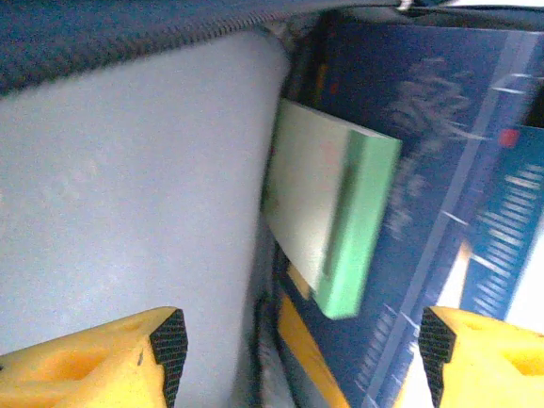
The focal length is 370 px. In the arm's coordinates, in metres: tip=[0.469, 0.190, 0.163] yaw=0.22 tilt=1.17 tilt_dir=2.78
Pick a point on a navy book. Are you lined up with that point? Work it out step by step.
Navy book: at (424, 116)
Spot straight below the gripper: (530, 289)
Gap right in the picture: about -0.031 m
Gap up in the picture: about 0.071 m
Picture right, in the arm's axes = (cos(yaw), sin(yaw)) = (cos(0.22), sin(0.22)) = (0.976, 0.218)
Picture up, in the arm's axes = (-sin(yaw), cos(yaw)) = (-0.218, 0.976)
Move = gap right * picture right + gap up * picture up = -0.031 * (0.976, 0.218) + 0.071 * (-0.218, 0.976) = (-0.046, 0.063) m
Target = tip + move = (0.469, 0.190) + (-0.046, 0.063) = (0.423, 0.253) m
Distance to move = sqrt((-0.046)^2 + 0.063^2) = 0.078 m
Lined up (within 0.02 m)? 0.078 >= 0.02, so no
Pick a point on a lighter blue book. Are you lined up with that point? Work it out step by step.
Lighter blue book: at (522, 201)
Spot straight below the gripper: (530, 289)
Gap right in the picture: about -0.003 m
Gap up in the picture: about 0.032 m
Picture right, in the arm's axes = (cos(yaw), sin(yaw)) = (cos(0.22), sin(0.22)) = (0.976, 0.218)
Picture up, in the arm's axes = (-sin(yaw), cos(yaw)) = (-0.218, 0.976)
Move = gap right * picture right + gap up * picture up = -0.003 * (0.976, 0.218) + 0.032 * (-0.218, 0.976) = (-0.010, 0.031) m
Target = tip + move = (0.469, 0.190) + (-0.010, 0.031) = (0.459, 0.221) m
Distance to move = sqrt((-0.010)^2 + 0.031^2) = 0.033 m
Lined up (within 0.02 m)? 0.033 >= 0.02, so no
